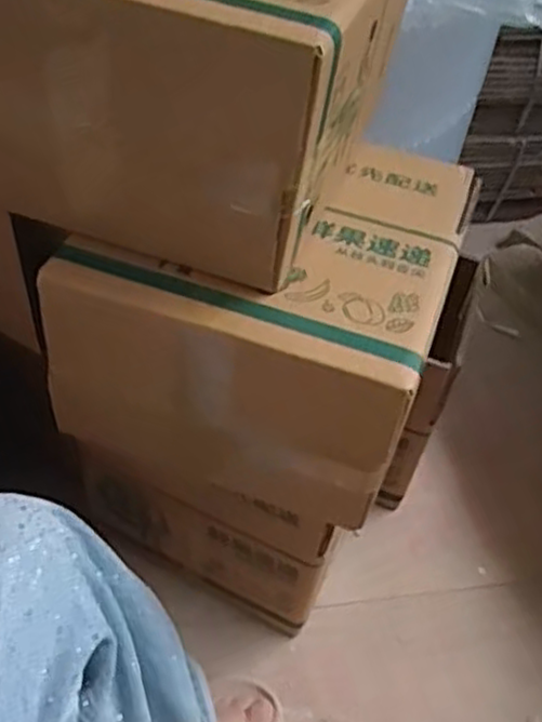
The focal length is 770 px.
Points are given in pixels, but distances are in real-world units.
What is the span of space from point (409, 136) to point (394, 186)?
1.299 feet

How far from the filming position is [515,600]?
996 mm

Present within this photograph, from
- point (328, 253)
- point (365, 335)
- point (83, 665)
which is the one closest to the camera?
point (83, 665)

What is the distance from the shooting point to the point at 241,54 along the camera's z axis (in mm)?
455

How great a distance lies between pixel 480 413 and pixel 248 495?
540 mm

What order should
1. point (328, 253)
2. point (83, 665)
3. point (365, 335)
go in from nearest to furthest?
point (83, 665) < point (365, 335) < point (328, 253)

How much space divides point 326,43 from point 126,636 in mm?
439

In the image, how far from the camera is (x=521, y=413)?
3.955ft

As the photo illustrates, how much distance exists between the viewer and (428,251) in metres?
0.644

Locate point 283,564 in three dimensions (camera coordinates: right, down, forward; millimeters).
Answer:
(14, 213, 827)

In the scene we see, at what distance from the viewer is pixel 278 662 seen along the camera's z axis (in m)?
0.907

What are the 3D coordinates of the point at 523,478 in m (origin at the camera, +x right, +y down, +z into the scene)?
(0.361, 0.165, 1.121)

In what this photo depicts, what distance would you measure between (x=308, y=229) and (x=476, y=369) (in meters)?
0.646

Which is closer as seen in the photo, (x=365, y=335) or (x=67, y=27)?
(x=67, y=27)

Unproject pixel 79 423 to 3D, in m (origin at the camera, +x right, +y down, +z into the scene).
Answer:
(-0.170, 0.053, 0.688)

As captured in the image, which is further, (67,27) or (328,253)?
(328,253)

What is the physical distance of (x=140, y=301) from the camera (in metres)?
0.573

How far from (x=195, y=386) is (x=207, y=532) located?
284mm

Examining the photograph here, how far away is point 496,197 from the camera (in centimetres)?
147.0

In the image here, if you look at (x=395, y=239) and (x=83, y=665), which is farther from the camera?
(x=395, y=239)

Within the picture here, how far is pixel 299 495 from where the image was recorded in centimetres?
69.4

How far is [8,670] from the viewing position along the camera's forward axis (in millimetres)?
462

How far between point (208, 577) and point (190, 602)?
41 millimetres
